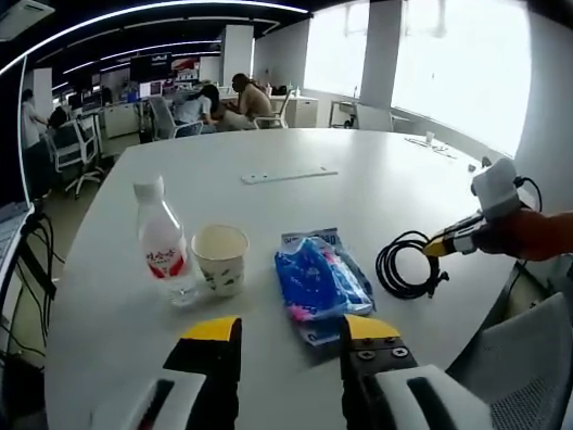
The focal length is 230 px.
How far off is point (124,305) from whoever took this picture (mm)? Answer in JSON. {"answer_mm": 249}
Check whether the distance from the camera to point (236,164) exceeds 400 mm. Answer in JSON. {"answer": true}
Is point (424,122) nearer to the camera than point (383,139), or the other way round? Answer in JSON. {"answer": "point (383,139)"}
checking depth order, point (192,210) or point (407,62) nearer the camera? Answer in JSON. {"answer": "point (192,210)"}
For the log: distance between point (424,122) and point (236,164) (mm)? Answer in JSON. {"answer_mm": 2539}
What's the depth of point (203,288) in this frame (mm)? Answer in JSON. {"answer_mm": 300}
